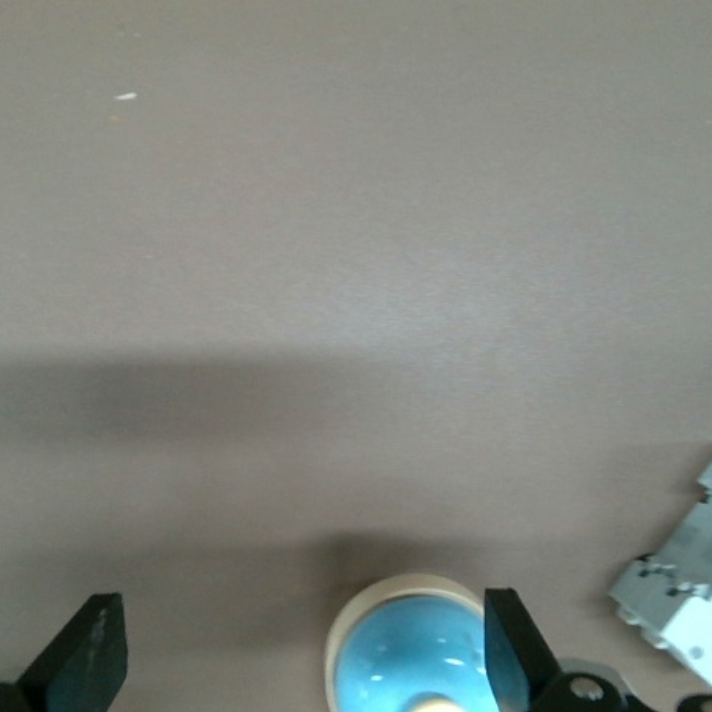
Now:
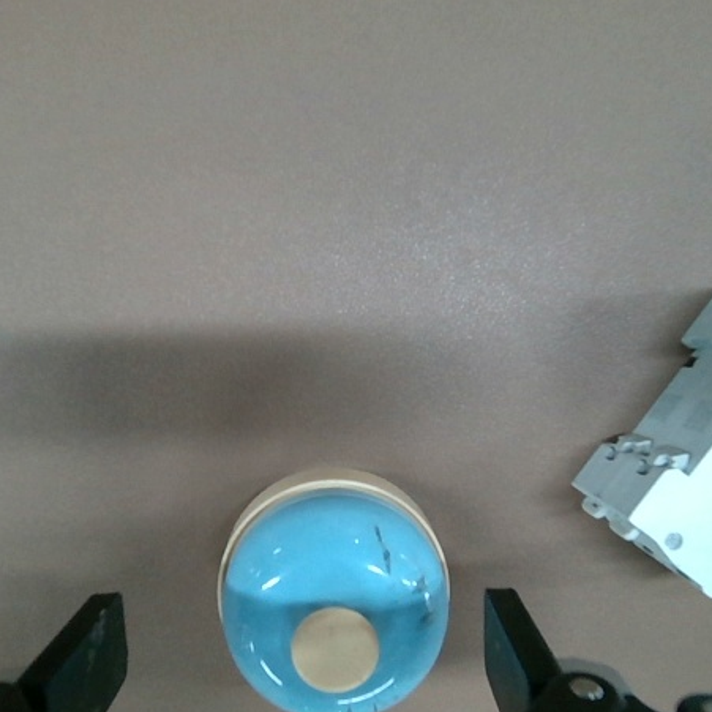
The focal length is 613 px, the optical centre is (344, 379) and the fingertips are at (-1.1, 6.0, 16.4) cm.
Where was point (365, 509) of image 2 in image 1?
[448, 613]
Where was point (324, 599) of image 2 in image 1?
[425, 690]
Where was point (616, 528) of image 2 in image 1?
[649, 638]
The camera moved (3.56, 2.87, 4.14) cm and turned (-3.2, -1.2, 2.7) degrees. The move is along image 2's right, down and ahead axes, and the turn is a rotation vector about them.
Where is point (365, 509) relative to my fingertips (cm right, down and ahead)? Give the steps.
Same point in image 1: (448, 613)
Lens distortion: small
Corrected for the turn = (448, 613) rotated by (3.2, 1.2, -2.7) degrees = (469, 570)
Parallax in x = 469 - 365 = 104 px
Pixels from centre = 469 - 344 = 125 px
Depth = (focal length × move right - pixels from centre × move ahead) / parallax = (613 × 3.56 - 125 × 4.14) / 104 = (2182.28 - 517.5) / 104 = 1664.78 / 104 = 16.0 cm
Right of the camera = (x - centre x) × depth / focal length = (365 - 344) × 16.0 / 613 = 0.5 cm
Down from the camera = (y - centre y) × depth / focal length = (509 - 379) × 16.0 / 613 = 3.4 cm
From the fingertips = (right, down, depth) - fingertips = (0.5, 3.4, 16.0) - (-1.1, 6.0, 16.4) = (1.6, -2.6, -0.4) cm
Would closing now pinch that exact spot? no
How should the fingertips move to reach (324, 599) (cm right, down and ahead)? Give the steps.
Same point in image 1: (425, 690)
Lens distortion: small
Corrected for the turn = (425, 690) rotated by (3.2, 1.2, -2.7) degrees = (449, 645)
Parallax in x = 449 - 324 = 125 px
Pixels from centre = 449 - 344 = 105 px
Depth = (focal length × move right - pixels from centre × move ahead) / parallax = (613 × 3.56 - 105 × 4.14) / 125 = (2182.28 - 434.7) / 125 = 1747.58 / 125 = 14.0 cm
Right of the camera = (x - centre x) × depth / focal length = (324 - 344) × 14.0 / 613 = -0.5 cm
Down from the camera = (y - centre y) × depth / focal length = (599 - 379) × 14.0 / 613 = 5.0 cm
From the fingertips = (right, down, depth) - fingertips = (-0.5, 5.0, 14.0) - (-1.1, 6.0, 16.4) = (0.6, -1.0, -2.4) cm
Would closing now pinch that exact spot? maybe
